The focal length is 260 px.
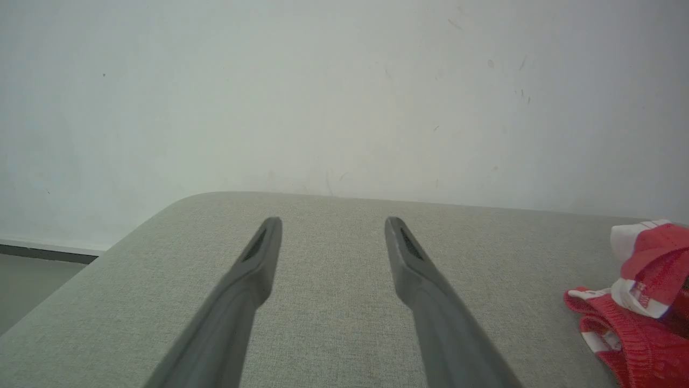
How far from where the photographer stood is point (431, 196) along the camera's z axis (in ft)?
2.189

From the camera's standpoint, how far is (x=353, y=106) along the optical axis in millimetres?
591

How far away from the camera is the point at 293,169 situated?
0.665 meters

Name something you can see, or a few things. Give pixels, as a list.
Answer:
- garment [654,253]

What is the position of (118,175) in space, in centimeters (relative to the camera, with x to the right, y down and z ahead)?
(-62.2, -8.3, 70.6)

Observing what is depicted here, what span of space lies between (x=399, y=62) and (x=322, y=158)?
268mm

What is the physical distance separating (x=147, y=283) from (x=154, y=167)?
0.513m

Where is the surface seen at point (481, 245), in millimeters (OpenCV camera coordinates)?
(199, 57, 380)

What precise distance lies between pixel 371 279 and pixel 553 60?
595 millimetres

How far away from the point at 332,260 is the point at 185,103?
0.546m

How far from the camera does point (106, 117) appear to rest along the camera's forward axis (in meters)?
0.630

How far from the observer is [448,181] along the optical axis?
0.647 m

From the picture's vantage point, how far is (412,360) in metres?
0.224

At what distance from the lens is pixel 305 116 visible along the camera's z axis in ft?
1.990

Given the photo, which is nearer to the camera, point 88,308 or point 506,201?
point 88,308

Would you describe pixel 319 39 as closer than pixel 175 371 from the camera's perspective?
No

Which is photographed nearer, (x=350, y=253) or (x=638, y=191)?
(x=350, y=253)

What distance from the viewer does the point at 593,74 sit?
0.524m
